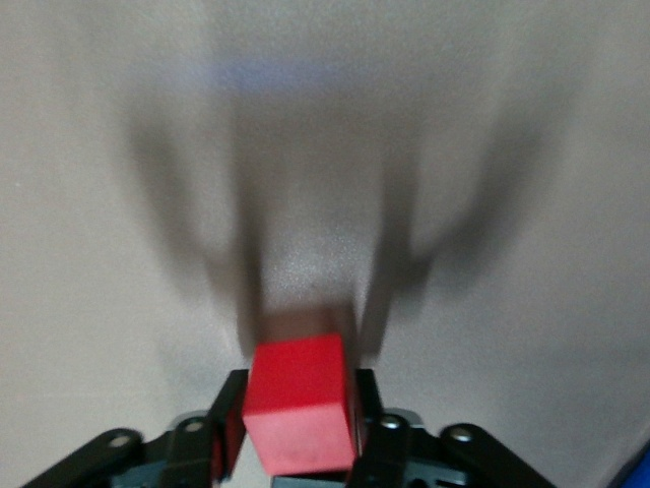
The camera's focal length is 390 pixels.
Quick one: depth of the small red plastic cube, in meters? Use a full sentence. The depth at the small red plastic cube is 0.131 m.
